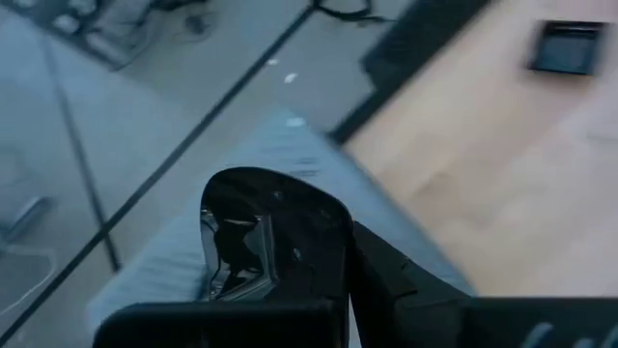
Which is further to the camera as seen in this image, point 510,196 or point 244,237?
point 510,196

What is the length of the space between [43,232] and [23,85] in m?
1.529

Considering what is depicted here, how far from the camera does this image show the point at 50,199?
209.5 centimetres

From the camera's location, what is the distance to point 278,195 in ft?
0.432

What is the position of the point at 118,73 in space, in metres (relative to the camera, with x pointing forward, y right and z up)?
(2.164, -1.348, 0.719)

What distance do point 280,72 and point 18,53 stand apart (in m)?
2.934

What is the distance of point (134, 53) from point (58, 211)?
1169 millimetres

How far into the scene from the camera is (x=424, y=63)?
0.407 m

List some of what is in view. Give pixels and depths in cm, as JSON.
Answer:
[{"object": "glossy black mini plate", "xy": [274, 233], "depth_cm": 13.2}]

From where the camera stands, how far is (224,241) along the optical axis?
144 mm

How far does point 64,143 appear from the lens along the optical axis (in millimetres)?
2211

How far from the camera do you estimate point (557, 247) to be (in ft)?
1.001

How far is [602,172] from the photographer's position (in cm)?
30.6

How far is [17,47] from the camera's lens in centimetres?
291.9

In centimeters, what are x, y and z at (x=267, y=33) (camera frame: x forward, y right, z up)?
(169.9, -23.7, 78.3)

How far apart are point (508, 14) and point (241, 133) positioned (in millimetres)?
1342

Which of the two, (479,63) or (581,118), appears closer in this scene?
(581,118)

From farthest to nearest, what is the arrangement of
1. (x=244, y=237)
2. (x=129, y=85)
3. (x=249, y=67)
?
(x=129, y=85) → (x=249, y=67) → (x=244, y=237)
